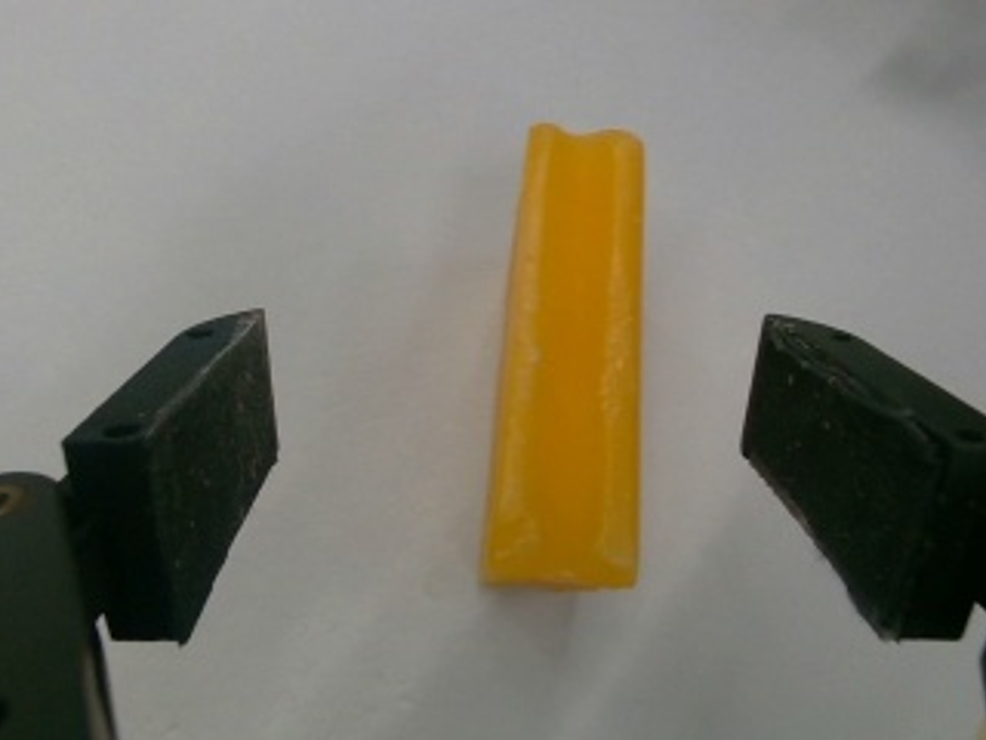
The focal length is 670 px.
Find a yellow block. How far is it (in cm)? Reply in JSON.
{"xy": [571, 356], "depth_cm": 14.2}
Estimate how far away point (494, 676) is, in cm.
18.2
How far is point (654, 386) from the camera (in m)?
0.211
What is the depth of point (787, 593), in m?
0.189
